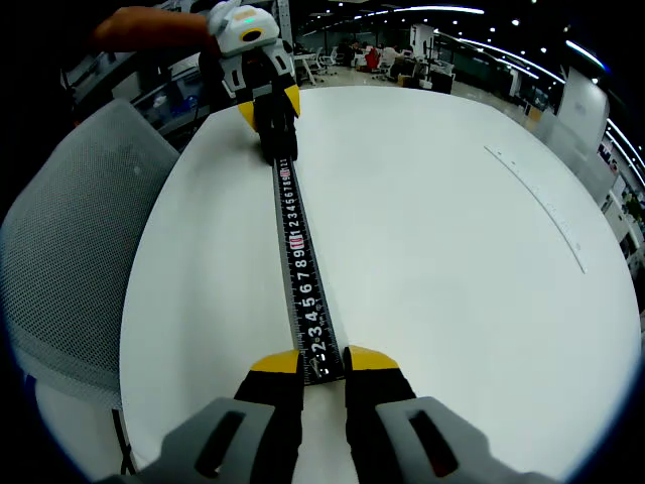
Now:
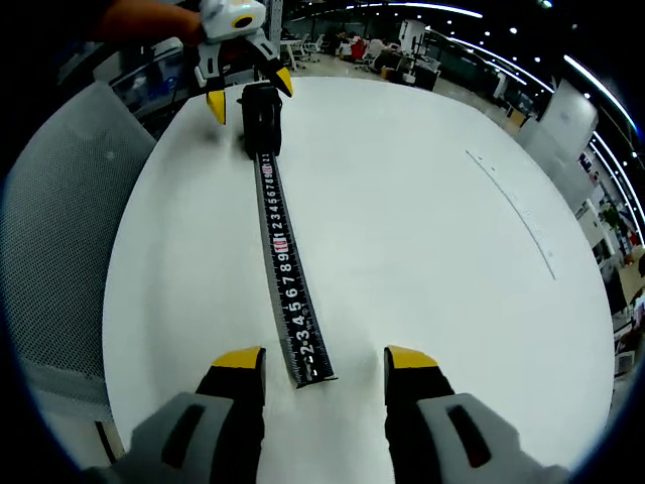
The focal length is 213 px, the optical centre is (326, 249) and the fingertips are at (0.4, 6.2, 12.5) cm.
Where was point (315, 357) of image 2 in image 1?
[326, 354]
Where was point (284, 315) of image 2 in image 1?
[297, 310]
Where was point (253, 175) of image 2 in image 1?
[271, 180]
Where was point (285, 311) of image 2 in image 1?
[298, 306]
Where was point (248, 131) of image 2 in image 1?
[262, 138]
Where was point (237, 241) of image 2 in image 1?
[255, 240]
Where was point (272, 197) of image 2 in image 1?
[289, 197]
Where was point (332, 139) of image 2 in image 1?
[349, 143]
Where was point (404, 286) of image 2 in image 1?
[429, 286]
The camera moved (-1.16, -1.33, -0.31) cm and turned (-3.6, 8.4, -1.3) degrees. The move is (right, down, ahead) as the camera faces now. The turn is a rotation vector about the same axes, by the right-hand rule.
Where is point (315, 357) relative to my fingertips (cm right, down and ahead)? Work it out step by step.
Same point in image 1: (326, 354)
Lens distortion: small
With the camera's turn undone = (326, 354) rotated by (3.6, -8.4, 1.3) degrees = (293, 339)
Shift in x = 293 - 315 = -22 px
Pixels from centre = 293 - 326 = -33 px
Depth = (focal length * move right - pixels from centre * move ahead) / shift = (213 * (-1.16) - (-33) * (-0.31)) / (-22) = (-247.08 - 10.23) / (-22) = -257.31 / (-22) = 11.7 cm
Right of the camera ~ -0.7 cm
Down from the camera ~ 6.5 cm
From the fingertips = (right, down, depth) - fingertips = (-0.7, 6.5, 11.7) - (0.4, 6.2, 12.5) = (-1.1, 0.3, -0.8) cm
Between the fingers? yes
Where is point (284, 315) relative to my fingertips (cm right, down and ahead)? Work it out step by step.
Same point in image 1: (297, 310)
Lens distortion: small
With the camera's turn undone = (297, 310) rotated by (3.6, -8.4, 1.3) degrees = (264, 296)
Shift in x = 264 - 284 = -20 px
Pixels from centre = 264 - 326 = -62 px
Depth = (focal length * move right - pixels from centre * move ahead) / shift = (213 * (-1.16) - (-62) * (-0.31)) / (-20) = (-247.08 - 19.22) / (-20) = -266.3 / (-20) = 13.3 cm
Right of the camera ~ -2.7 cm
Down from the camera ~ 4.3 cm
From the fingertips = (right, down, depth) - fingertips = (-2.7, 4.3, 13.3) - (0.4, 6.2, 12.5) = (-3.1, -1.9, 0.8) cm
Between the fingers? no
